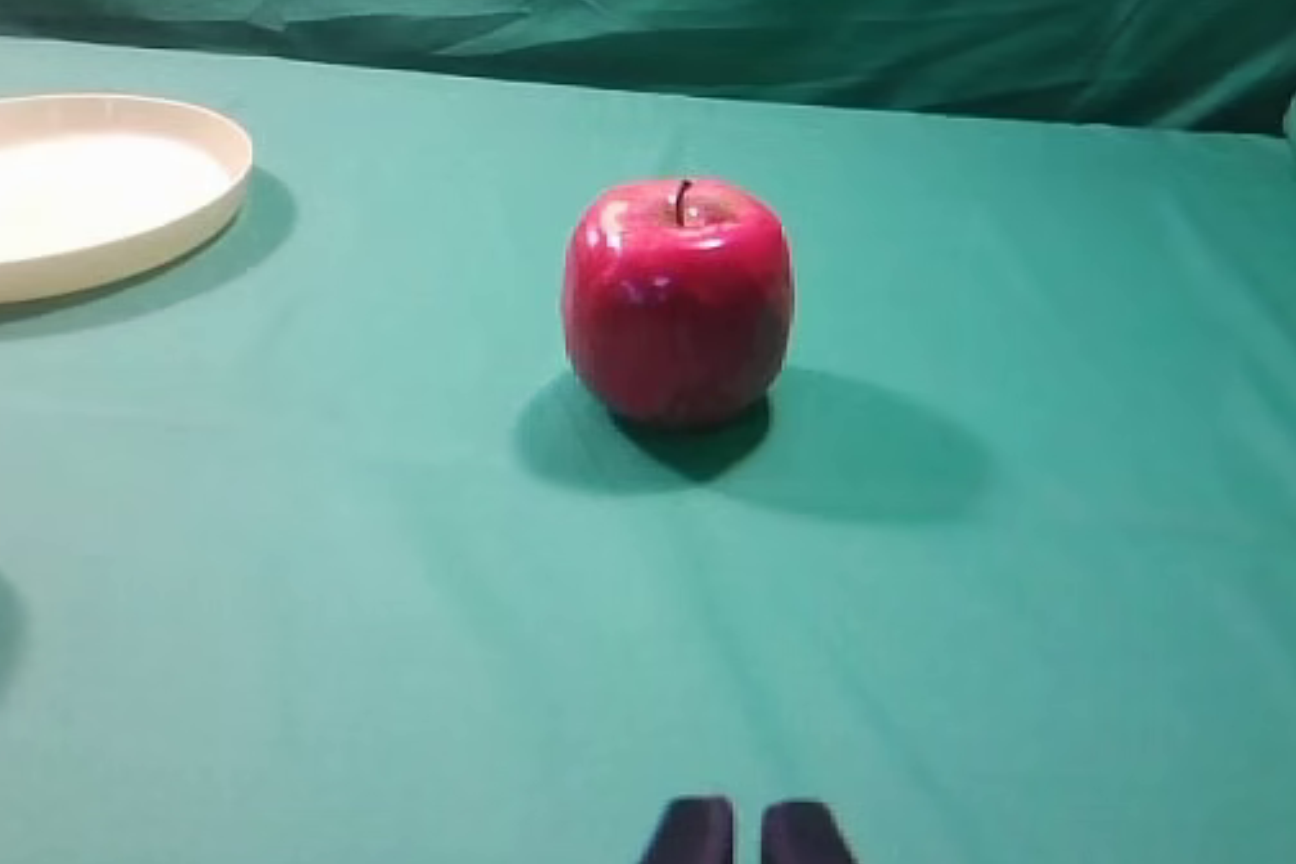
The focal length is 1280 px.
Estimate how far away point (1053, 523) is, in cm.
38.8
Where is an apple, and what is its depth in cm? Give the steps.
Pixel: (680, 299)
Edge pixels: (677, 181), (677, 428)
Size in pixels = 428 - 181 = 247 px
Physical size ~ 7.7 cm
Distance from the camera = focal length * physical size / size in pixels = 1280 * 7.7 / 247 = 39.9 cm
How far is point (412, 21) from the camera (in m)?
0.727
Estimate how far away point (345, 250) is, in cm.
51.9
